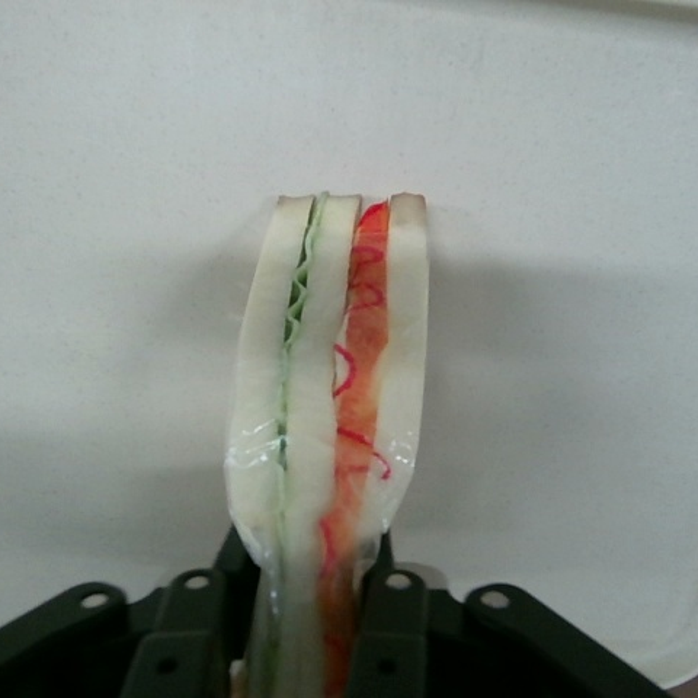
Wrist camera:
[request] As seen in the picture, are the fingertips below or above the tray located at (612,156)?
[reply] Below
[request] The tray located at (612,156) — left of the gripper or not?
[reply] No
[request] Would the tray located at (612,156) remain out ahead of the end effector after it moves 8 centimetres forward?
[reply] No
